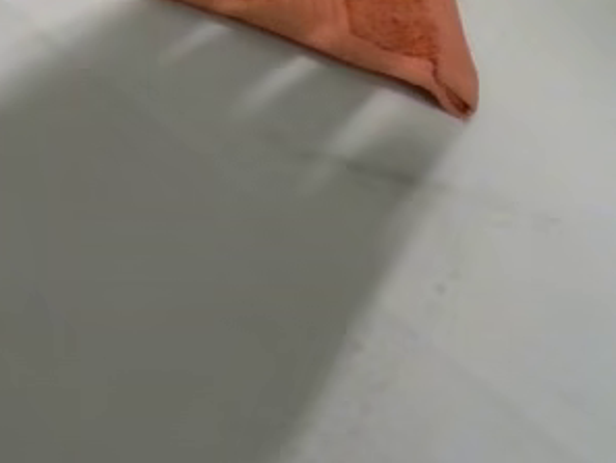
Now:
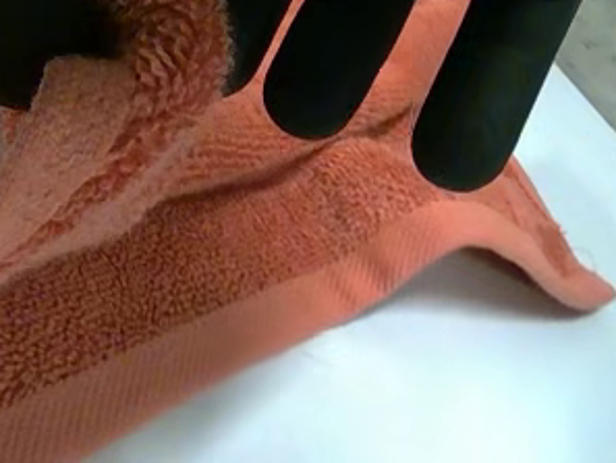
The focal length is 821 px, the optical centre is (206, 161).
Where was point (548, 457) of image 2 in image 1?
out of view
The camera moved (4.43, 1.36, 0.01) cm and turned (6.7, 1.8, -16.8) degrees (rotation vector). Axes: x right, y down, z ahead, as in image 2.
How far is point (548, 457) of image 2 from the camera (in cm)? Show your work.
Same point in image 1: out of view, so can't triangulate
Depth ≈ 25.1 cm
